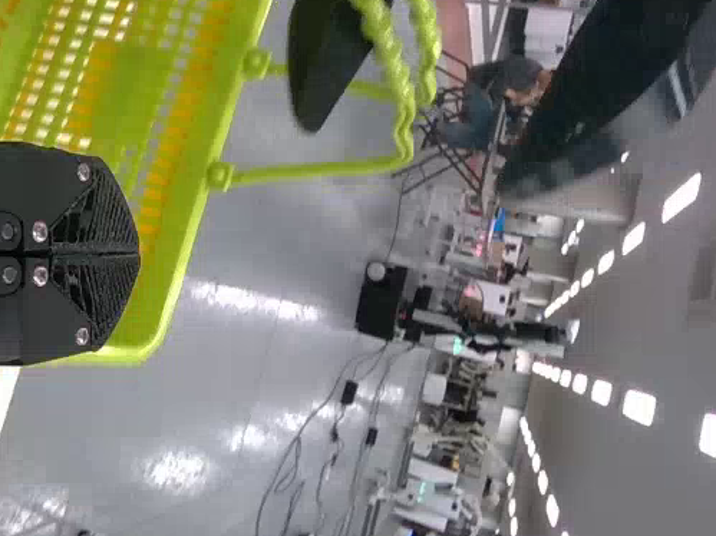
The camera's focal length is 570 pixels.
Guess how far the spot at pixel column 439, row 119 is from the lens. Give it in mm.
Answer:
Its depth is about 4686 mm.
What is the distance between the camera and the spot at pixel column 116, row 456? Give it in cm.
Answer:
188.8 cm, roughly.
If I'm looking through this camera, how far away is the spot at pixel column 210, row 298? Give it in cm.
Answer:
226.7 cm.
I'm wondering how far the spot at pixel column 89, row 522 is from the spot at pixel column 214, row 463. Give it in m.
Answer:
Approximately 0.844 m.
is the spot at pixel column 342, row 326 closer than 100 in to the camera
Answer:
no
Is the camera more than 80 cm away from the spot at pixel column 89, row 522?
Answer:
yes
